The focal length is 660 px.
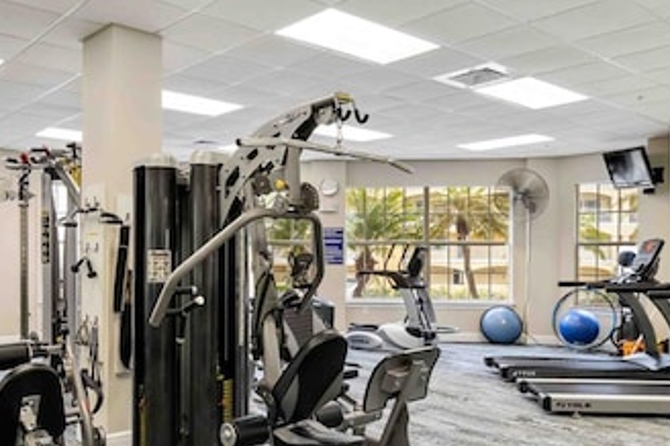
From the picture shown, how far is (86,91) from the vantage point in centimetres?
442

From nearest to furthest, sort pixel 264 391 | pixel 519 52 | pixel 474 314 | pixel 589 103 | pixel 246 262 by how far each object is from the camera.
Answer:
pixel 264 391
pixel 246 262
pixel 519 52
pixel 589 103
pixel 474 314

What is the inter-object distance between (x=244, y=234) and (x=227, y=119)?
395cm

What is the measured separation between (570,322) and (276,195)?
24.5 feet

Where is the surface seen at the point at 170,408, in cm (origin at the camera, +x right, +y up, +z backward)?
(-85, -96, -327)

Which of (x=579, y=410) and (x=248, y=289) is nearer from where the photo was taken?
(x=248, y=289)

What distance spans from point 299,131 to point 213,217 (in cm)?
77

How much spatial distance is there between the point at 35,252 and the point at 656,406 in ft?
23.6

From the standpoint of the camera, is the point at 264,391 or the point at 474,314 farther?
the point at 474,314

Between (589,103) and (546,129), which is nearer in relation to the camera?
(589,103)

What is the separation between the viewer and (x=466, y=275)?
1040 centimetres

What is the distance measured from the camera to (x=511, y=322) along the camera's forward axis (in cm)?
971

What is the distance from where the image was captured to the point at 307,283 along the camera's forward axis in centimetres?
300

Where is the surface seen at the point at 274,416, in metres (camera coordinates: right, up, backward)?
(-0.26, -0.83, -2.75)

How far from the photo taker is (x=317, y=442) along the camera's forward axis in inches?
104

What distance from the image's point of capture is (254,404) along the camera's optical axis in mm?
5222

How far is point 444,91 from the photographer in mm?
6149

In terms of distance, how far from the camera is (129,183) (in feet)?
13.7

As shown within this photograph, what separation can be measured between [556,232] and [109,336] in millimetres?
7726

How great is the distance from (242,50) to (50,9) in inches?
54.0

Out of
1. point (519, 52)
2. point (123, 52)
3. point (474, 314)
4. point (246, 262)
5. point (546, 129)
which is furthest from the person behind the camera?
point (474, 314)

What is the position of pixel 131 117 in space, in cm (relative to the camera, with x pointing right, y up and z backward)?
(-134, 68, -424)

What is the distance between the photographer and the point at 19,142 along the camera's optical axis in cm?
807
